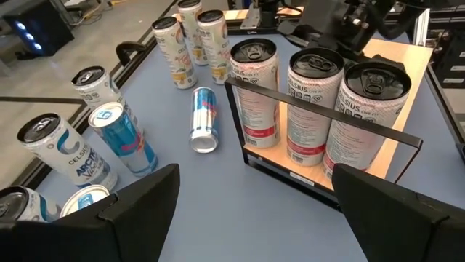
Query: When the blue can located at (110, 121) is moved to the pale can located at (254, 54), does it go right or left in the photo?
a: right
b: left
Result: a
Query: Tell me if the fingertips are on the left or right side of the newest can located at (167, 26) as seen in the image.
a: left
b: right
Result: b
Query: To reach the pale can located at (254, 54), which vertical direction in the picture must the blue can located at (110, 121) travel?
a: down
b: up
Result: b
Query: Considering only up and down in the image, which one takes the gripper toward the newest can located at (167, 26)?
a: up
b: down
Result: a
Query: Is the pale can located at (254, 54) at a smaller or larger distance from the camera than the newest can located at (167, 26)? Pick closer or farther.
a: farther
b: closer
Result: b
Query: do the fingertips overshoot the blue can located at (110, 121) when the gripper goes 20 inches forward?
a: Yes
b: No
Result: a
